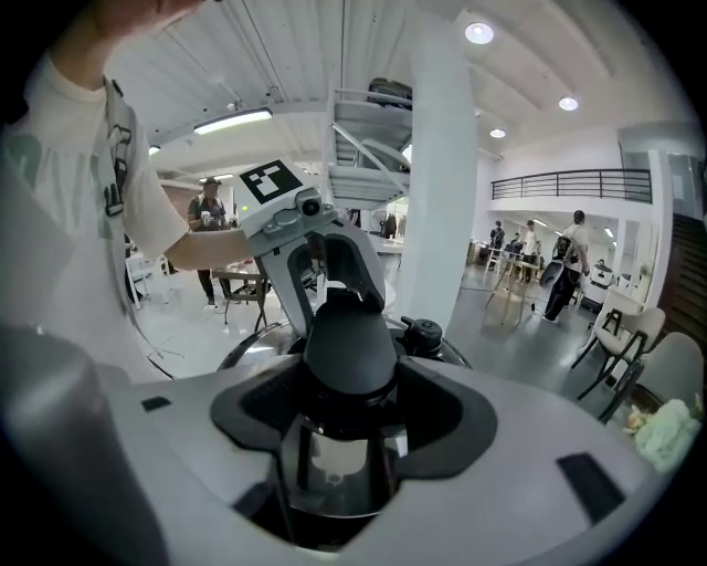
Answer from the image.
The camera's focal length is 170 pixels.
The point at (323, 364) and the point at (249, 334) differ in depth, and the closer of them is the point at (323, 364).
The point at (218, 292) lies at roughly 2.39 m from the camera.
The range from the camera to the point at (435, 187) is 0.59 m.
The estimated distance from the point at (208, 335) to the point at (323, 364) is 2.15 m.
The distance between the camera and the point at (208, 335) comes out to 1.44 m.
The point at (500, 346) lies at roughly 1.32 m from the camera.
Going straight from the point at (218, 292) to the point at (435, 187) covers 3.25 m.
A straight line from the point at (358, 196) to the point at (500, 346) would be 2.13 m long.
